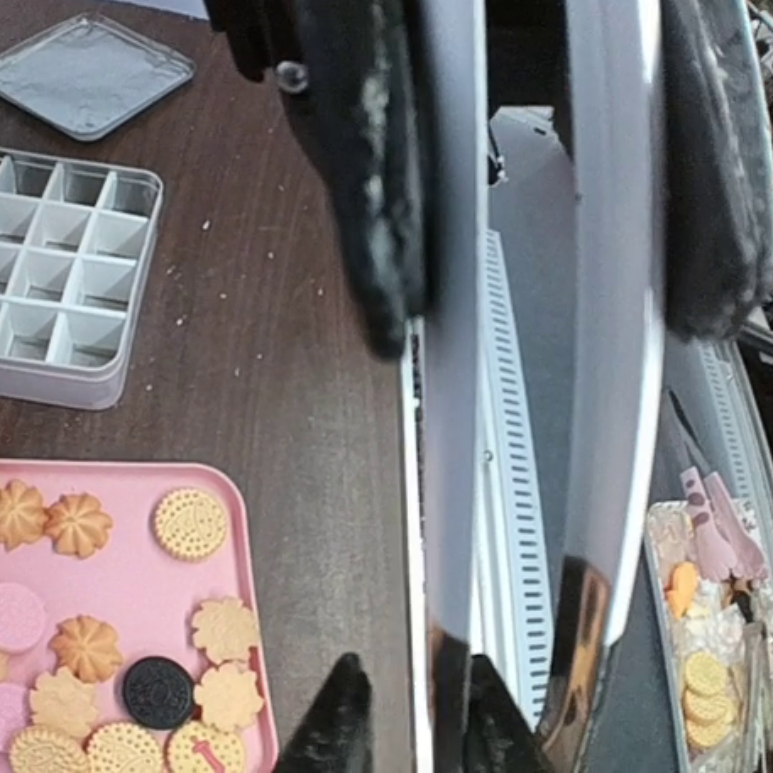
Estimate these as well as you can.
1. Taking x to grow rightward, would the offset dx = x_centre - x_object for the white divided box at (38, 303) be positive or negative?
Positive.
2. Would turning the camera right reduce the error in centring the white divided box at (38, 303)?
No.
